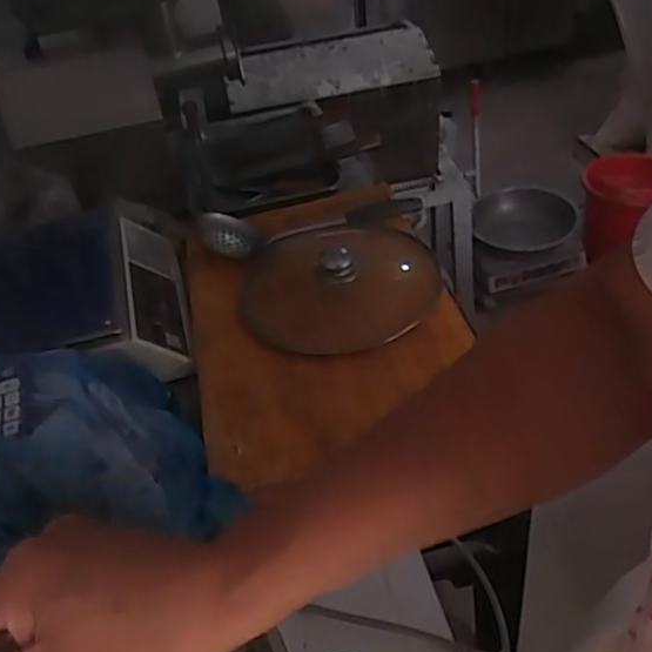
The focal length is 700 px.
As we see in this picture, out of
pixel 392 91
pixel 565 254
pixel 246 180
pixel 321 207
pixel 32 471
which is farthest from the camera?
pixel 565 254

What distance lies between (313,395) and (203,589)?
1.968ft

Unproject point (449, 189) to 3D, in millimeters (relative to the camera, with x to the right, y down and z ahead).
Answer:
(368, -408, 2087)

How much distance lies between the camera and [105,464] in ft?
2.298

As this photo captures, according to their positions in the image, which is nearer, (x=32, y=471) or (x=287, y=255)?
(x=32, y=471)

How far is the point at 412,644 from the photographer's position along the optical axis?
620 mm

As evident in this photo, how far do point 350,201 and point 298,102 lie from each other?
64.7 centimetres

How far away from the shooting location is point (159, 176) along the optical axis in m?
1.447

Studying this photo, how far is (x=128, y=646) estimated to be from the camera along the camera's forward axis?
0.960 feet

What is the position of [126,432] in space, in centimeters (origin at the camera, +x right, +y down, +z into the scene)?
(-21.5, 11.5, 76.2)

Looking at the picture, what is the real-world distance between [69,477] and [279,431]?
0.856ft

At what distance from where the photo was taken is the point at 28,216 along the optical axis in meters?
1.205

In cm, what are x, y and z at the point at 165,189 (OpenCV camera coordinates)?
(-33.8, -28.7, 147.5)

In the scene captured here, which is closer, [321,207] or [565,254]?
[321,207]

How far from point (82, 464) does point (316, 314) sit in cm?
48.3

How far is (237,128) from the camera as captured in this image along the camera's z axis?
5.265ft

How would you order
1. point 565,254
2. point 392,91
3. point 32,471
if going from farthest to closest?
point 565,254, point 392,91, point 32,471

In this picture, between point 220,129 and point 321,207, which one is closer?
point 321,207

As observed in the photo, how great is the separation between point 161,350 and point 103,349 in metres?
0.084

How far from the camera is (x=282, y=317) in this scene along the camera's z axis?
3.473 ft

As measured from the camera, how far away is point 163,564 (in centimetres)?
30.6

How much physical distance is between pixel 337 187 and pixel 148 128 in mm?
358

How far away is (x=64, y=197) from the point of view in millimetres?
1163
